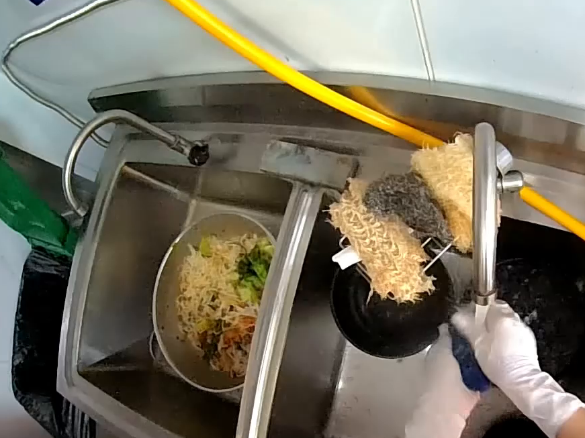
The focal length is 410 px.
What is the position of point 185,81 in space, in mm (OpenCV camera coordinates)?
(-207, -247, 704)

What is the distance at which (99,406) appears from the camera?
0.72m

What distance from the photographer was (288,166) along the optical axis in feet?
2.01

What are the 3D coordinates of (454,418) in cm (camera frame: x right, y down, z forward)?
(16.3, 21.1, 37.3)

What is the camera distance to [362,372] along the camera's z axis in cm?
77.0

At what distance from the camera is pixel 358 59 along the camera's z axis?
0.52m

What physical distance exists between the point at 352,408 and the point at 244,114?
0.59 m

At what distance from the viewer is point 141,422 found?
2.185 ft

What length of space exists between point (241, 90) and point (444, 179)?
466 mm

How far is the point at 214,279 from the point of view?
951mm

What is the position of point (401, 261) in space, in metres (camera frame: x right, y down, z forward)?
(0.107, 0.041, 0.394)

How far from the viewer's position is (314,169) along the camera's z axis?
0.59m

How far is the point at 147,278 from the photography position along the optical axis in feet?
3.03

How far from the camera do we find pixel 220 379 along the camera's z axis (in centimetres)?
89.4
